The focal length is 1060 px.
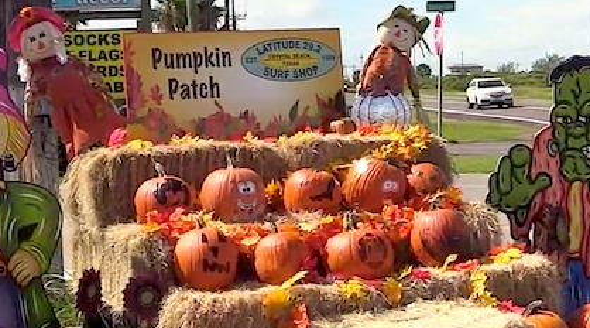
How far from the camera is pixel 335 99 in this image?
25.6 ft

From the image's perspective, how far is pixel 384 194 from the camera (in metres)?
6.57

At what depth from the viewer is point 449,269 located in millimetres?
5998

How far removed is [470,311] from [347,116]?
2681 mm

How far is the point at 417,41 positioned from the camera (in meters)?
7.88

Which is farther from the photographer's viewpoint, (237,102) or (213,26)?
(213,26)

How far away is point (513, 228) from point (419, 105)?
1.55 metres

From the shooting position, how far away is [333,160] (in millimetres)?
6941

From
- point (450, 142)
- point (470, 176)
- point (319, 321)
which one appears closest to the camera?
point (319, 321)

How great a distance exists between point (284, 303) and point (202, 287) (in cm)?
48

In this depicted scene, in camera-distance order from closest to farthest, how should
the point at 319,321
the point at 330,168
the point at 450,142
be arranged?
the point at 319,321 < the point at 330,168 < the point at 450,142

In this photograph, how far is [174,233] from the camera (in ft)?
18.9

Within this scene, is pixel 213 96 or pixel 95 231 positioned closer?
pixel 95 231

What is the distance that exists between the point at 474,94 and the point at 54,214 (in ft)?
145

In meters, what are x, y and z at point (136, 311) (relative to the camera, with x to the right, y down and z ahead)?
(-0.83, 0.77, 5.51)

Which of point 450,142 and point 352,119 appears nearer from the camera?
point 352,119

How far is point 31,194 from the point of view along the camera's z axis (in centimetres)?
479

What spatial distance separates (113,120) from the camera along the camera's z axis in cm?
698

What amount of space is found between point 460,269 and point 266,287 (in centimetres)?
115

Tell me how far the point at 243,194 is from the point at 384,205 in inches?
36.3

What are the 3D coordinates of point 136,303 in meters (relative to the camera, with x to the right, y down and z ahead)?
(-0.83, 0.73, 5.50)

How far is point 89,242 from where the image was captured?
6288mm

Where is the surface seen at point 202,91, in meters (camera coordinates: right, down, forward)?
(-0.64, -0.50, 7.34)
